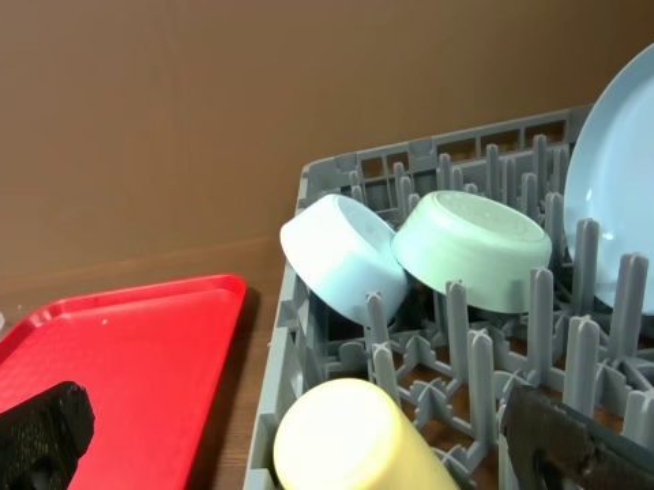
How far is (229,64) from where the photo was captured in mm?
539

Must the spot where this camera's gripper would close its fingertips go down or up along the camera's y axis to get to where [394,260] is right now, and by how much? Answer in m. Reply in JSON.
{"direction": "up", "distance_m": 0.023}

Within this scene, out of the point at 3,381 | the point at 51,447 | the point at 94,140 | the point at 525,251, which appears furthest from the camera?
the point at 94,140

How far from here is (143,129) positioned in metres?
0.581

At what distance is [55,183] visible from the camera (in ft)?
2.039

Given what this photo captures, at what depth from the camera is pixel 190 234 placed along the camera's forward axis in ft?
2.137

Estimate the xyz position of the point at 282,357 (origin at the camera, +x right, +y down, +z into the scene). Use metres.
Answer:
(-0.025, 0.062, 0.241)

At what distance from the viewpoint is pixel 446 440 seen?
283mm

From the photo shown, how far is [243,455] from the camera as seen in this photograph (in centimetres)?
31.0

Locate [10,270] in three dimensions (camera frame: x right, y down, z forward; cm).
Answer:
(-52.8, 4.2, 69.5)

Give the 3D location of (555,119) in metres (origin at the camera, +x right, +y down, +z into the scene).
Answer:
(0.273, -0.151, 0.548)

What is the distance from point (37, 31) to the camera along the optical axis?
20.81 inches

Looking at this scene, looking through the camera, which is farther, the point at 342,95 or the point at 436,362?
the point at 342,95

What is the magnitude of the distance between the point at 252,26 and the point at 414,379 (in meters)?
0.433

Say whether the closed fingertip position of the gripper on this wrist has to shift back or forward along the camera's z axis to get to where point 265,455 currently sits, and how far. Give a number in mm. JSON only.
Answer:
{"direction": "forward", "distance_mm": 96}

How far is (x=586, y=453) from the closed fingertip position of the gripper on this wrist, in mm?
53

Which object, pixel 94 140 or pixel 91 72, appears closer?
pixel 91 72

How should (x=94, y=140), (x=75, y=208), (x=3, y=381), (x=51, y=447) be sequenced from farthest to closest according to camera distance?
(x=75, y=208) → (x=94, y=140) → (x=3, y=381) → (x=51, y=447)

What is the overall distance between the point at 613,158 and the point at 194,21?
0.462 metres

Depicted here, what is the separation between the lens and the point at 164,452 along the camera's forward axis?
0.322 meters

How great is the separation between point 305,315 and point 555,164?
1.271ft

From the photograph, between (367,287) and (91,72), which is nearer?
(367,287)

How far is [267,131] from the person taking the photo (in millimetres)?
576

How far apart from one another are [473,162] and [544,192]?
8.7 centimetres

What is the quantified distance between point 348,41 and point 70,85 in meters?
0.366

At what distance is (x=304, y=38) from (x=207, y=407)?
421 mm

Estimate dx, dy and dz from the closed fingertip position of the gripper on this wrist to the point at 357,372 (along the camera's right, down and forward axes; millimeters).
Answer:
(31, 66, 257)
